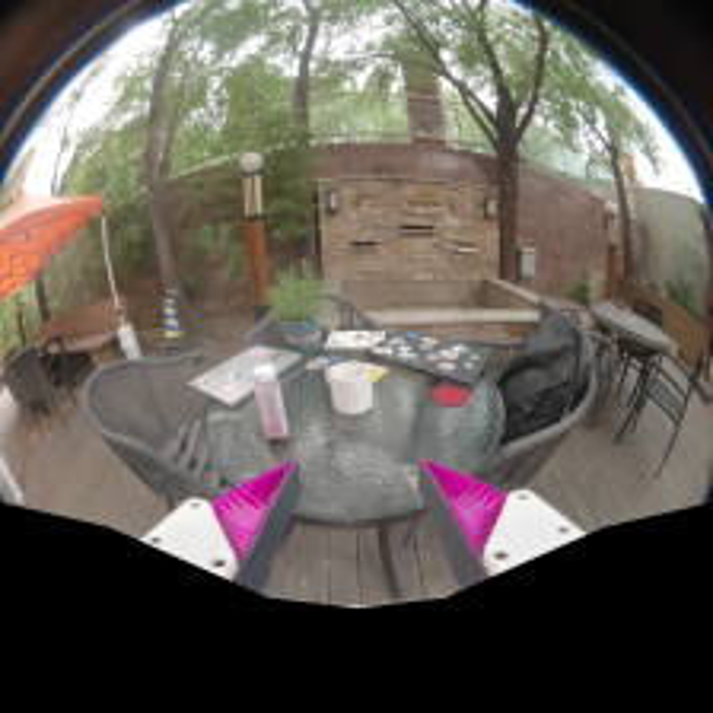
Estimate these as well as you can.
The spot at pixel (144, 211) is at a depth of 229cm.
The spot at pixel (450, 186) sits 329cm from the camera.
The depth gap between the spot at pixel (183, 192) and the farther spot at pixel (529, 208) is 84cm.
